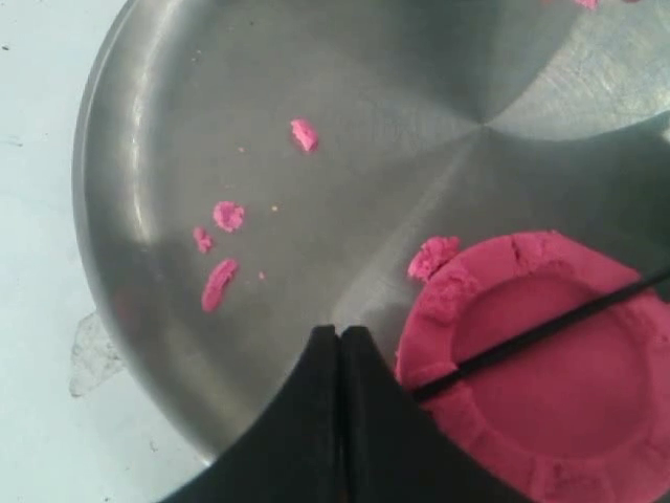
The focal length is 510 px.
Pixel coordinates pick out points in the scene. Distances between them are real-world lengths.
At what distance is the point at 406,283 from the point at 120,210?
0.088 meters

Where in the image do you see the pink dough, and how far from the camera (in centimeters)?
[561, 384], 11.5 centimeters

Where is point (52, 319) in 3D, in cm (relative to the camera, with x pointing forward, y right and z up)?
(15.1, -8.1, -2.6)

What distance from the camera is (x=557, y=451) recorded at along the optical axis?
0.360 ft

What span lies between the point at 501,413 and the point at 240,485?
2.84 inches

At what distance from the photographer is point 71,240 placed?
0.528 ft

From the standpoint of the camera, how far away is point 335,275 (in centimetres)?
15.2

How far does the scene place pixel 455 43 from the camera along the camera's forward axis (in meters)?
0.187

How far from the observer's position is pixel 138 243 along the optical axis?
152mm

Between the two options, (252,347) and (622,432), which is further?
(252,347)

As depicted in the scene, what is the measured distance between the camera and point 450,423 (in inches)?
4.48

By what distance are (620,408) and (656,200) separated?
7.6 cm

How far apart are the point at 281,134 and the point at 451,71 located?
0.064 metres

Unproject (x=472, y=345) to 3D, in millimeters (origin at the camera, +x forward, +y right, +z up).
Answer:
(122, 33, -27)

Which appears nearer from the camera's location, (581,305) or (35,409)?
(581,305)

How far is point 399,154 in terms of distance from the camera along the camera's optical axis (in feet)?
0.552

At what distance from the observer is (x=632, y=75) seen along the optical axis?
0.586 ft

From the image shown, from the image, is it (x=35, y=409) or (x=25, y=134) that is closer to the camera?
(x=35, y=409)
